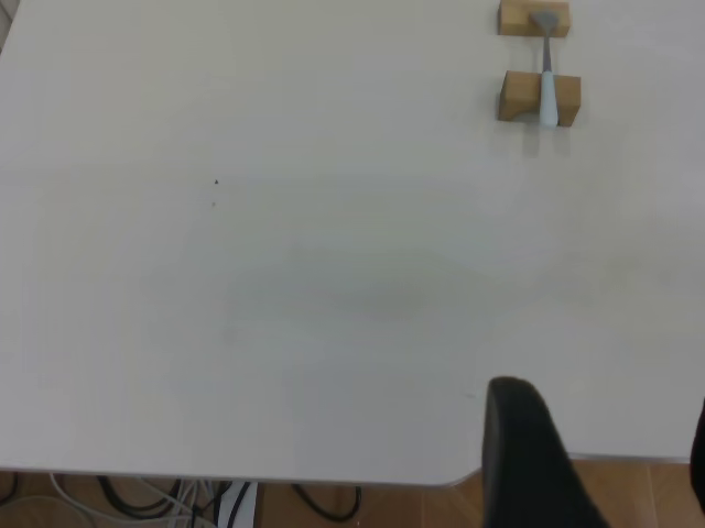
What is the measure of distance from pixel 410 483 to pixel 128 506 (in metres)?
0.82

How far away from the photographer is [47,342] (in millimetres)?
496

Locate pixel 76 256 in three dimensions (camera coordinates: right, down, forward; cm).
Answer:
(-21.9, -1.2, 52.5)

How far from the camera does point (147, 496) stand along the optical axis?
3.678 ft

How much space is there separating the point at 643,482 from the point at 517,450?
3.050 ft

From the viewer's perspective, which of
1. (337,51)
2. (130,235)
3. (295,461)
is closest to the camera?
(295,461)

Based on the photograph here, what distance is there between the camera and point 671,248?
1.701 ft

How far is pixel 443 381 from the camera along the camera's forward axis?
0.48 meters

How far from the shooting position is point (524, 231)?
527 mm

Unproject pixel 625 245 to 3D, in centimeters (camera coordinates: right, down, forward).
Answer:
(20.3, -2.0, 52.0)

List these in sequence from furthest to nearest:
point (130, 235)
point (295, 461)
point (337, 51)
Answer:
point (337, 51) > point (130, 235) > point (295, 461)

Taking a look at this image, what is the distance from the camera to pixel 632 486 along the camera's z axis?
909 millimetres

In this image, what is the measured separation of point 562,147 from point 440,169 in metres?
0.10

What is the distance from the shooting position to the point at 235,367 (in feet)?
1.59

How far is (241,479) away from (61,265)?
21.8 centimetres

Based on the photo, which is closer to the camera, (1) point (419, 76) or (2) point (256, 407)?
(2) point (256, 407)

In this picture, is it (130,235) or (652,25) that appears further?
(652,25)

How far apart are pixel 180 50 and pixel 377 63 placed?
0.18m

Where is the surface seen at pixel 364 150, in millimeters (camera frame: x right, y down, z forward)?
(3, -102, 563)

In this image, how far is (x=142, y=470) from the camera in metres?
0.46

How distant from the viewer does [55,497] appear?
1.13 meters

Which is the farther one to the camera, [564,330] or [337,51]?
[337,51]

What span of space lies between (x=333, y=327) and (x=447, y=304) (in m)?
0.09
